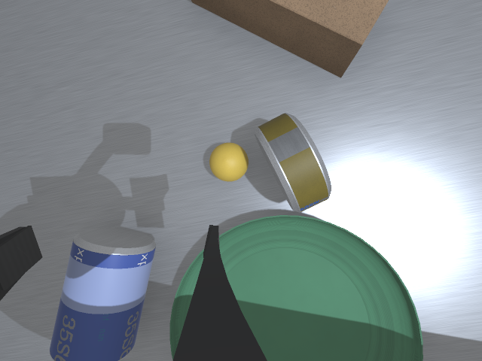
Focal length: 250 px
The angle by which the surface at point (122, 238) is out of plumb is 0°.
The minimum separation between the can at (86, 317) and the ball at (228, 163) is 9 centimeters.
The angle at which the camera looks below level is 83°.
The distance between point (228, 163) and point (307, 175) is 8 centimeters.
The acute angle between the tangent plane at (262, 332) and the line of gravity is 90°.
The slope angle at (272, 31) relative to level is 90°.
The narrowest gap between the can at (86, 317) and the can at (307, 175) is 14 centimeters.
